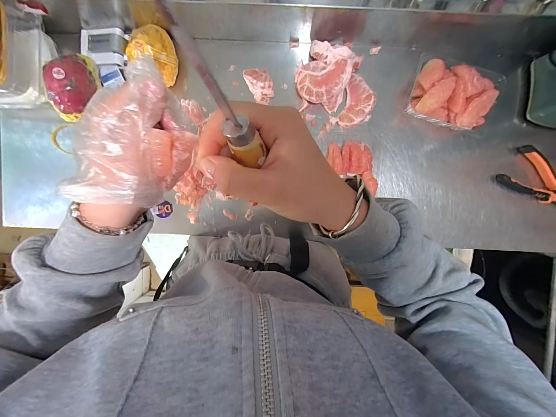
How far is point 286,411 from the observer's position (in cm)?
11.5

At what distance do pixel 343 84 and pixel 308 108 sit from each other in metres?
0.08

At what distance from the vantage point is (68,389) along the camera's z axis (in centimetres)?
14.2

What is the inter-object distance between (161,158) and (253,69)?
0.41 m

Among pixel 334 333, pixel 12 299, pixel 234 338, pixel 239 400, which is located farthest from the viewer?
pixel 12 299

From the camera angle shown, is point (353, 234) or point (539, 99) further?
point (539, 99)

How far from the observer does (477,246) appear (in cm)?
52.4

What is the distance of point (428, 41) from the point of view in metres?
0.51

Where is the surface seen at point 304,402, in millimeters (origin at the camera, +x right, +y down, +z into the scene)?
(14, 101, 122)

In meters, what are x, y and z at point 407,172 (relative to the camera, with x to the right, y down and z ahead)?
(0.283, -0.078, 0.511)

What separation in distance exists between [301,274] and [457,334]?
18.5 cm

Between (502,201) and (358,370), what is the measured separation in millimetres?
583

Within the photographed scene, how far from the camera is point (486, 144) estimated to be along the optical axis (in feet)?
1.69

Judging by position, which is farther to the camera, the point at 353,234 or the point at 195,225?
the point at 195,225

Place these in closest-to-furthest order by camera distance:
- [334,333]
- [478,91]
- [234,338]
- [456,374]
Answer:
[234,338] → [334,333] → [456,374] → [478,91]

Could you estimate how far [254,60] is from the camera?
49.8cm

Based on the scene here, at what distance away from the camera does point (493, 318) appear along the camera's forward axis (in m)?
0.25

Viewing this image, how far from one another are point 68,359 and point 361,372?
0.20 metres

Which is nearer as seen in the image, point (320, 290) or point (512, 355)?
point (512, 355)

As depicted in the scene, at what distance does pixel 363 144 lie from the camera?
0.48m

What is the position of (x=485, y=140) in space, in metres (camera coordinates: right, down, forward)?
(0.455, -0.150, 0.514)

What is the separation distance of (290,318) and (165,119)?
0.571 feet

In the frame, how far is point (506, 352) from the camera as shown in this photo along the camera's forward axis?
0.20m
